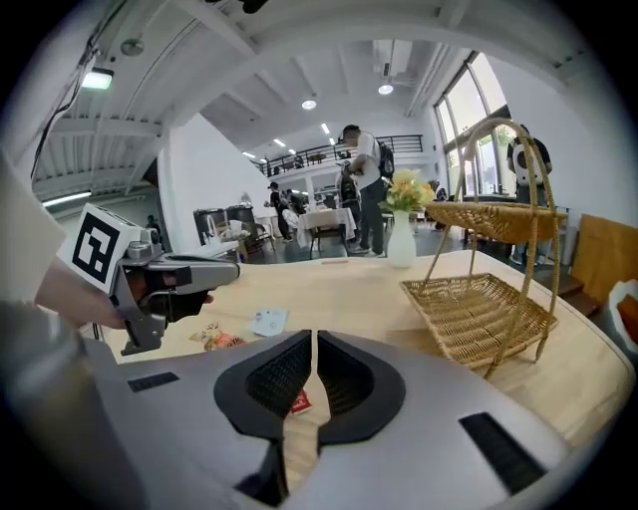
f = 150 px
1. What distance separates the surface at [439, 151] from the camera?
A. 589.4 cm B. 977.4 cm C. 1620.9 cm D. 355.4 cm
D. 355.4 cm
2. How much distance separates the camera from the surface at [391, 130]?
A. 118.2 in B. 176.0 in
B. 176.0 in
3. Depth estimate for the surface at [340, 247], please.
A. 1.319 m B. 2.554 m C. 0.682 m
B. 2.554 m
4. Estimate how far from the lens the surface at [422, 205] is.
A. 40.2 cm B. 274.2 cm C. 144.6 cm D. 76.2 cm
A. 40.2 cm
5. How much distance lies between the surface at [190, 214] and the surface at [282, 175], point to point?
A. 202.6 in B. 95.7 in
A. 202.6 in
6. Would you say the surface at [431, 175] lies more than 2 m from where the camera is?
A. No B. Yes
B. Yes
